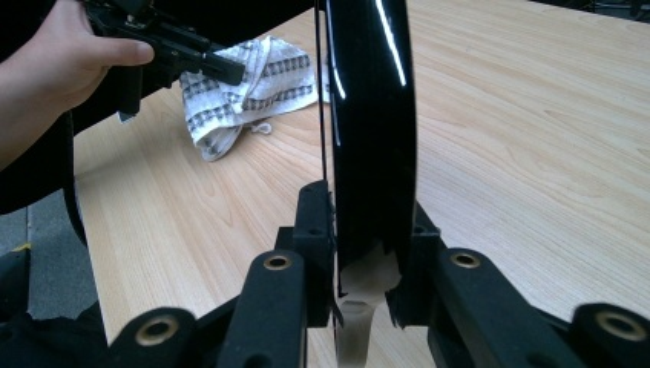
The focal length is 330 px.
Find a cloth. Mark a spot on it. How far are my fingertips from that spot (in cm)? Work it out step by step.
Where the fingertips would meet: pixel (350, 203), depth ≈ 11.2 cm
Cloth: pixel (276, 91), depth ≈ 37.0 cm
Ahead = object depth − fingertip depth = 37.0 − 11.2 = 25.8 cm
Right of the fingertips ≈ -6.2 cm
Down from the fingertips ≈ -11.0 cm
Total distance = √(ahead² + right² + down²) = √(25.8² + (-6.2)² + (-11.0)²) = 28.7 cm
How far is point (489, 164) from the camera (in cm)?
28.4
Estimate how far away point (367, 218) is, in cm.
6.2
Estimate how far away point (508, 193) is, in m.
0.262
